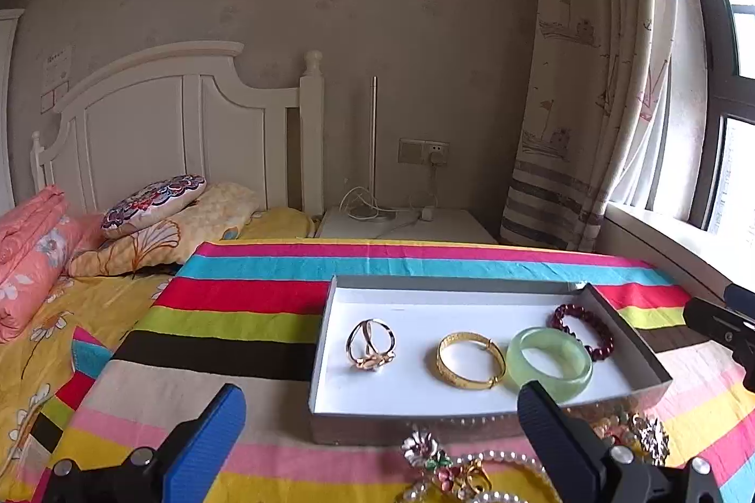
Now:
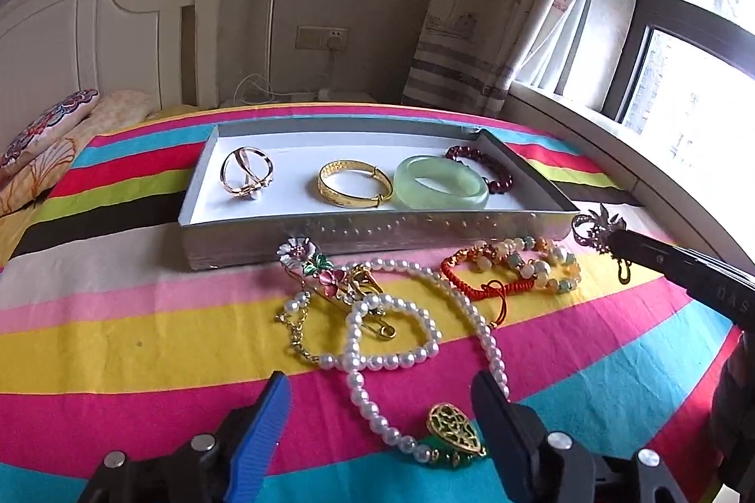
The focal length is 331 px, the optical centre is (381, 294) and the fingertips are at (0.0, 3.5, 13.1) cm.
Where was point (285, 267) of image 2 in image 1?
[408, 460]
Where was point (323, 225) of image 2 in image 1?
[442, 418]
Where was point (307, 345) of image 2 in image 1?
out of view
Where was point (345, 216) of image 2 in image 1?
[464, 414]
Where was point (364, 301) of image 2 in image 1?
[475, 499]
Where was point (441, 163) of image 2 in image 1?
[550, 334]
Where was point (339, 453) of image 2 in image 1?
out of view
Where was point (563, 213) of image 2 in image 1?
[658, 386]
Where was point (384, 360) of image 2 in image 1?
out of view
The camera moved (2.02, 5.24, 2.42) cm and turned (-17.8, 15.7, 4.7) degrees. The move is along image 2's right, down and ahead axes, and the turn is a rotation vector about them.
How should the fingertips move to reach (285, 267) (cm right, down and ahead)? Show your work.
In image 1: (408, 460)
Lens distortion: too large to triangulate
Estimated depth: about 16.6 cm
Right of the camera: about -5.0 cm
Down from the camera: about -1.4 cm
Offset = (right, down, depth) - fingertips = (-5.0, -1.4, 16.6) - (0.0, 3.5, 13.1) = (-5.0, -4.9, 3.5) cm
Between the fingers? no
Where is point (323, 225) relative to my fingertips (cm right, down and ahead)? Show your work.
In image 1: (442, 418)
Lens distortion: too large to triangulate
Estimated depth: about 17.4 cm
Right of the camera: about -3.2 cm
Down from the camera: about -3.7 cm
Offset = (right, down, depth) - fingertips = (-3.2, -3.7, 17.4) - (0.0, 3.5, 13.1) = (-3.2, -7.2, 4.3) cm
Between the fingers? no
